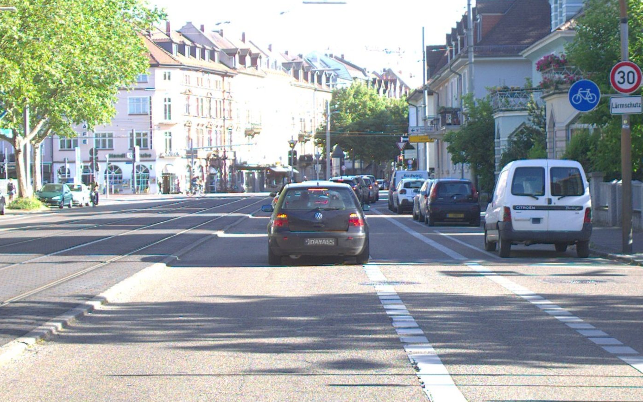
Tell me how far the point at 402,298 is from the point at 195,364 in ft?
21.6

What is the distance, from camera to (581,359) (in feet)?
43.0

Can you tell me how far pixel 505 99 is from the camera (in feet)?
245

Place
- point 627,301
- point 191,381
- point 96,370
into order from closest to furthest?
point 191,381, point 96,370, point 627,301

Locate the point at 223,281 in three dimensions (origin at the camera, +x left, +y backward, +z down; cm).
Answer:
(138, -2248, 113)

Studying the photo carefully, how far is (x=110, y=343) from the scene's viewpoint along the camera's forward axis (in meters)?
14.2

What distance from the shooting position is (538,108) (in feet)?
220

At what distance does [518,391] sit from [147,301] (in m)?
8.44

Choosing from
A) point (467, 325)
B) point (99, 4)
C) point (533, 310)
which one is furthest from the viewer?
point (99, 4)

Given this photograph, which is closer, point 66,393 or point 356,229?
point 66,393

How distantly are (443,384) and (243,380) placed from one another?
4.93 feet

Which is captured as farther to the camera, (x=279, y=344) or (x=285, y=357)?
(x=279, y=344)

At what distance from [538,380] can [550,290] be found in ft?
28.2

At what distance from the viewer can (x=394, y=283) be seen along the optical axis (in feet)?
71.7

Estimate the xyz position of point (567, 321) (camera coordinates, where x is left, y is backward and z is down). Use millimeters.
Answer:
(-2537, -16343, 1238)

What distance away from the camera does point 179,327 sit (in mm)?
15844

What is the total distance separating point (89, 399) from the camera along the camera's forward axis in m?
10.7

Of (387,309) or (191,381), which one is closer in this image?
(191,381)

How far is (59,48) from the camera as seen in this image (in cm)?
7366

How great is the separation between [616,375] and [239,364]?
9.72 ft

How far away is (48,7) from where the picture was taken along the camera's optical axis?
68.2 meters

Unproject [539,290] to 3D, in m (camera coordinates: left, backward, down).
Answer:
(-2.79, -20.28, 1.14)

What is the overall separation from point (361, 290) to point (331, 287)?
66 cm
